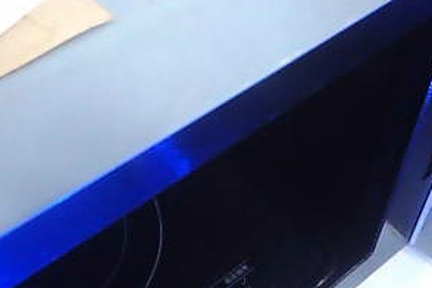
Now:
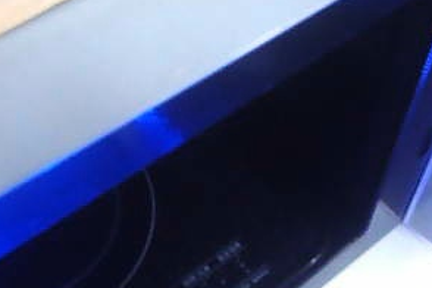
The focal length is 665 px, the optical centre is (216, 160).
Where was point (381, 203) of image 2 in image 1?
[386, 225]
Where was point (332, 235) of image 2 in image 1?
[339, 257]
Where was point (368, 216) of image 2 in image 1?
[373, 238]
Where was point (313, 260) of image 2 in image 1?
[320, 283]
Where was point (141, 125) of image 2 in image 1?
[151, 157]
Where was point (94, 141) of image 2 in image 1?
[106, 174]
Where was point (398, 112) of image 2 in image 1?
[403, 136]
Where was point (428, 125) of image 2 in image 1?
out of view
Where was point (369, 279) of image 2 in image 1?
out of view
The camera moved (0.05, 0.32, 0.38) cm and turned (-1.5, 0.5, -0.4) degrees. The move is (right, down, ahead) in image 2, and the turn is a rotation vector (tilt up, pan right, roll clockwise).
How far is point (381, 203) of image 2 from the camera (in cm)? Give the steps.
In image 1: (386, 225)
Lens distortion: small
Corrected for the turn = (386, 225) rotated by (1.5, -0.5, 0.4) degrees = (379, 209)
Shift in y = 209 - 203 = 6 px, too small to triangulate
Depth ~ 41.1 cm
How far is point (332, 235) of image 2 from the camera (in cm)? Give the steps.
In image 1: (339, 257)
Lens distortion: small
Corrected for the turn = (339, 257) rotated by (1.5, -0.5, 0.4) degrees = (332, 240)
Shift in y = 240 - 235 = 5 px, too small to triangulate
Depth ~ 38.4 cm
